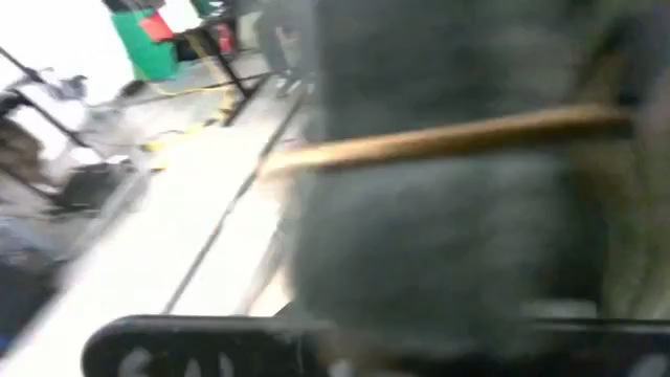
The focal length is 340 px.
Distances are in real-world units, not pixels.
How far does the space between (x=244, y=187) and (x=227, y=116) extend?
1.24 m

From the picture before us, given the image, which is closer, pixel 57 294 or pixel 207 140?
pixel 57 294

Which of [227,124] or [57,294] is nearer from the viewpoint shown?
[57,294]

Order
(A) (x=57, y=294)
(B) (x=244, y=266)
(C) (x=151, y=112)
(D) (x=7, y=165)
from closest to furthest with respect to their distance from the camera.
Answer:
(B) (x=244, y=266) < (A) (x=57, y=294) < (D) (x=7, y=165) < (C) (x=151, y=112)

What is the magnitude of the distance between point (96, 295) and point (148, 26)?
1.93 metres

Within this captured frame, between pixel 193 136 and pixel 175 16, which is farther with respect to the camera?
pixel 193 136

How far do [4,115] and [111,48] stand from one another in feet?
8.24

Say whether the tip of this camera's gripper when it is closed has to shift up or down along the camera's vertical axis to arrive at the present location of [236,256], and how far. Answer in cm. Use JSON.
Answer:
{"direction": "down", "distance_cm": 33.3}

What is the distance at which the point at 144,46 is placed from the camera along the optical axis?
4568mm

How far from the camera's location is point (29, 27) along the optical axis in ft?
12.12

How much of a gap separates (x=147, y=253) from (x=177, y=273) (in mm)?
417

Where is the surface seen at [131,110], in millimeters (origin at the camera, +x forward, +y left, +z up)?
(4529, 2785, 1095)

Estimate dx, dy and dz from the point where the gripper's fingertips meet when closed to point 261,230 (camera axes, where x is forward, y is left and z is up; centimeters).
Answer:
(180.3, 44.4, -20.1)

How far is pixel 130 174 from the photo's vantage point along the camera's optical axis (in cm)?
317.4

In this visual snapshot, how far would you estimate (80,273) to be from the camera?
7.756ft

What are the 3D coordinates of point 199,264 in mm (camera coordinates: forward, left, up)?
(1937, 795, -416)

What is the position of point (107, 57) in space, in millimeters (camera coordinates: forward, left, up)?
(4475, 3080, 1797)

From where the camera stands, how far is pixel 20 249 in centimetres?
243.8

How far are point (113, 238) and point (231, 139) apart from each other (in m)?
1.16

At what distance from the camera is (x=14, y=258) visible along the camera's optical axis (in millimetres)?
2393

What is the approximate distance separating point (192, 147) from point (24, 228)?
4.400 ft

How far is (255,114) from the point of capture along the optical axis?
3025 mm

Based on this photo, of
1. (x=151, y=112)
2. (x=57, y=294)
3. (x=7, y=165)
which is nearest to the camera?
(x=57, y=294)

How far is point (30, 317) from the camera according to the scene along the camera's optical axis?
2.20 meters

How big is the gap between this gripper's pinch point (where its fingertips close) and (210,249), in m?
2.04

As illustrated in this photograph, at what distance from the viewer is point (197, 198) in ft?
7.95
